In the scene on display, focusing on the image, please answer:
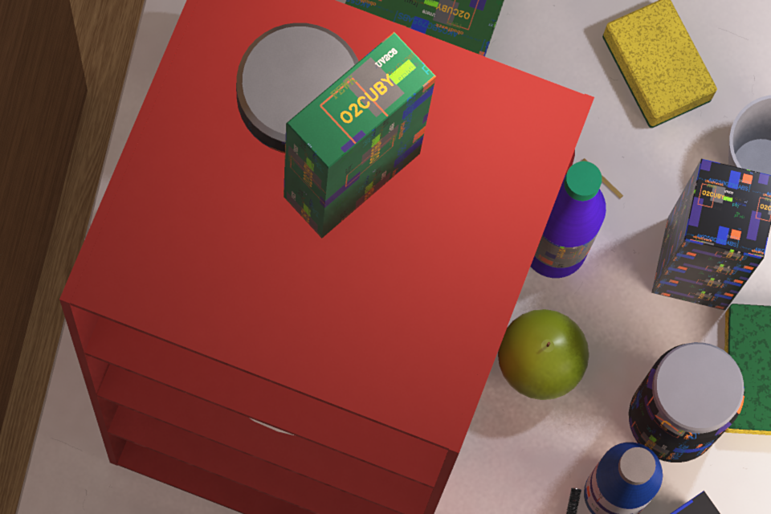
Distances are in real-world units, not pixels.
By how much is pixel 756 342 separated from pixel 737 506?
0.148m

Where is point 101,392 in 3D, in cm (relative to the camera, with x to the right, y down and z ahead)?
(-22.1, 10.5, 212.3)

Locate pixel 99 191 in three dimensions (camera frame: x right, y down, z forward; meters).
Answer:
(-0.261, -0.060, 2.497)

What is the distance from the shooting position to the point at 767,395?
245.2cm

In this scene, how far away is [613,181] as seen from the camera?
8.272 feet

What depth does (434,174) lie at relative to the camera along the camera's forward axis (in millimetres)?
1849

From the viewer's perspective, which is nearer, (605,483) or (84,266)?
(84,266)

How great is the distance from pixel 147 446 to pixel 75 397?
0.195 m

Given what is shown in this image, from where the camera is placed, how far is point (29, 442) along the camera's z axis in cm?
338.2

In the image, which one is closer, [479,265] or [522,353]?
[479,265]

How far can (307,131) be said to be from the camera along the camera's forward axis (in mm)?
1672

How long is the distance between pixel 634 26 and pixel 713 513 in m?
0.463

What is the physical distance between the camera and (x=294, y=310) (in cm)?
182.1

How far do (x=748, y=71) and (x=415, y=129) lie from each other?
33.42 inches

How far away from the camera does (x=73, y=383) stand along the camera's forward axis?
2.452 m

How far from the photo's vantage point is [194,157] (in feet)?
6.050

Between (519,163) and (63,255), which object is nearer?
(519,163)
